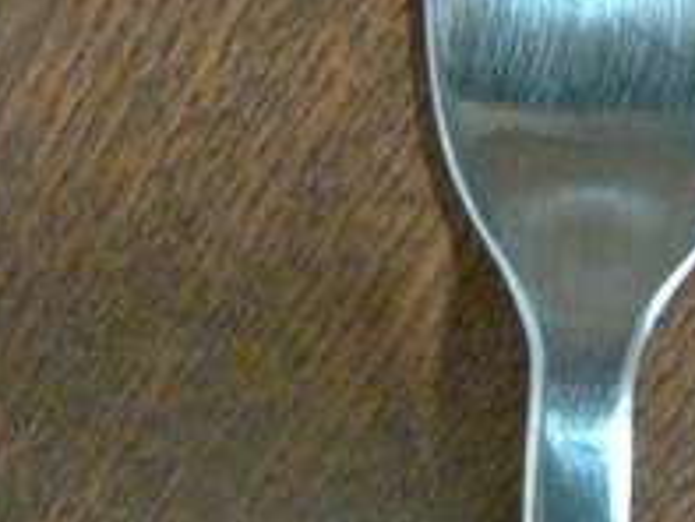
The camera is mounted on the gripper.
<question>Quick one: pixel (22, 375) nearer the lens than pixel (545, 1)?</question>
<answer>no</answer>
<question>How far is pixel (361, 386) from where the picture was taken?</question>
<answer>95 mm</answer>
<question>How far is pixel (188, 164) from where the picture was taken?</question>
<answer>95 mm</answer>
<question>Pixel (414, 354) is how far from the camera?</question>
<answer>93 mm</answer>
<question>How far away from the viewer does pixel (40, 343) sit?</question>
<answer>102 mm</answer>
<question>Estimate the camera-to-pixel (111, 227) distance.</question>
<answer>98 mm</answer>
